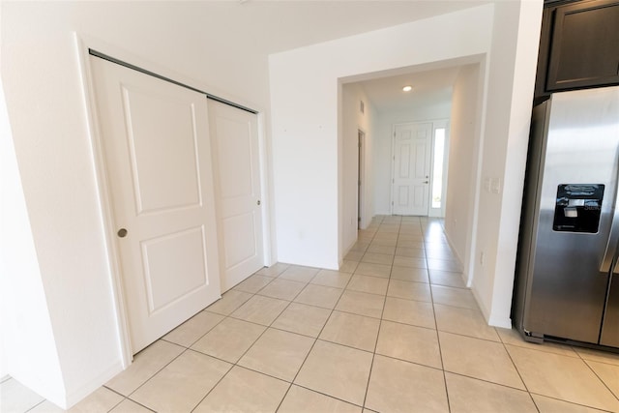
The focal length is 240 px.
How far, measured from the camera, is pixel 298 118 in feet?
9.61

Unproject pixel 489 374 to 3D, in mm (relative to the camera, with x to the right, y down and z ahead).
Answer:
(1082, 1010, 1453)

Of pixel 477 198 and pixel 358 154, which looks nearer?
pixel 477 198

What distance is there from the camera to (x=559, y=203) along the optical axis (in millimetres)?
1514

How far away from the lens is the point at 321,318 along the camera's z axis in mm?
2062

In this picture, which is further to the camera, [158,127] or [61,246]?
[158,127]

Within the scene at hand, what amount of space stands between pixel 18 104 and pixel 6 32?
12.1 inches

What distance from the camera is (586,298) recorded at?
1.55 m

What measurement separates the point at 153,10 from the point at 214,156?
1.10m

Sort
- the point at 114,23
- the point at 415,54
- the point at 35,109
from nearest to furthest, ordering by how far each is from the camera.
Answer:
1. the point at 35,109
2. the point at 114,23
3. the point at 415,54

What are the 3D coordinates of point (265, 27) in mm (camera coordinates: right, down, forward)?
(-428, -1742, 2357)

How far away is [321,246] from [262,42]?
2410 mm

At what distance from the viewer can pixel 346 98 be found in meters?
3.48

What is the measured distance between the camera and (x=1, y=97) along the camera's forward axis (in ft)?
3.54

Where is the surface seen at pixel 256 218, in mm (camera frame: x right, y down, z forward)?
(-645, 142, 2963)

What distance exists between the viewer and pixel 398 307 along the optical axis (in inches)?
87.0

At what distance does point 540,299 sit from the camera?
64.4 inches

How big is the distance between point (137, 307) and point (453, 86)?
17.4 ft

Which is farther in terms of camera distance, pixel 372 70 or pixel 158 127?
pixel 372 70

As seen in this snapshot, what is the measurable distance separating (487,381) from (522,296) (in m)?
0.70

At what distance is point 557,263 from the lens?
157cm

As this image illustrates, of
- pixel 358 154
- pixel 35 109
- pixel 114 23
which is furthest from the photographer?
pixel 358 154

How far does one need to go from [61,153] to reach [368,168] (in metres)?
4.85
